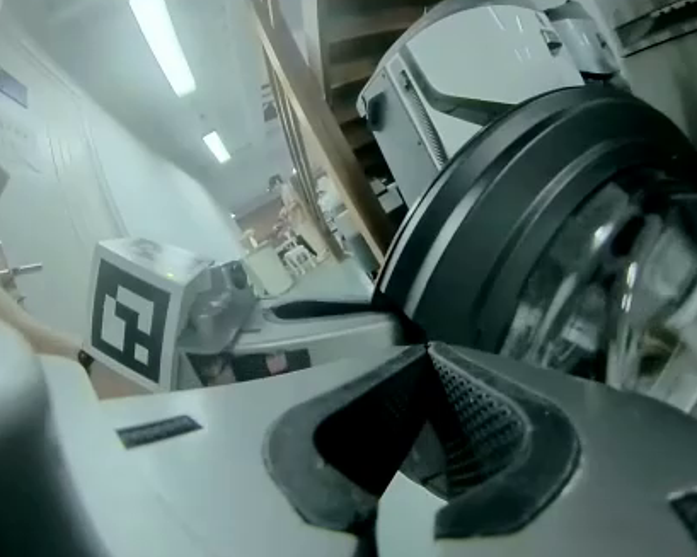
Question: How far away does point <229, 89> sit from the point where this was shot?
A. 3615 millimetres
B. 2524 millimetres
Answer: B.

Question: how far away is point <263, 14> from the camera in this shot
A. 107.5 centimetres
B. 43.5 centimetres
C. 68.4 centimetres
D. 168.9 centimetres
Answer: A.

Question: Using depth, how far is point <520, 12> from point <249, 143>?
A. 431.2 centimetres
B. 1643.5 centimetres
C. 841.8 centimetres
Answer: A.

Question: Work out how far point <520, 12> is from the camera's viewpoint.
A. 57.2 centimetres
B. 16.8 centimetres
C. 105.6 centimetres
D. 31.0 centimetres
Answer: D.

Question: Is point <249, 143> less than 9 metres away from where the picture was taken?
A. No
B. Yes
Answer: B.

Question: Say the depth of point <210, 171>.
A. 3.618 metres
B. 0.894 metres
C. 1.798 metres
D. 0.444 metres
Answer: A.

